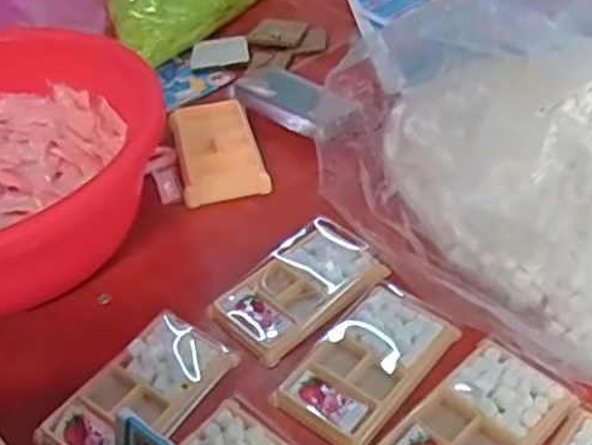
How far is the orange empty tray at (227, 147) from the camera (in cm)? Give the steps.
Endpoints: (210, 102), (229, 202)
Real size ≈ 10.1 cm
Size in pixels = √((229 − 210)² + (202 − 102)²) = 102 px
Focal length ≈ 680 px
Depth = focal length × real size / size in pixels = 680 × 10.1 / 102 = 67.3 cm
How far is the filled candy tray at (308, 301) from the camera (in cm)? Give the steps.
Endpoints: (236, 340), (360, 242)
Real size ≈ 12.8 cm
Size in pixels = √((360 − 236)² + (340 − 242)²) = 158 px
Depth = focal length × real size / size in pixels = 680 × 12.8 / 158 = 55.1 cm
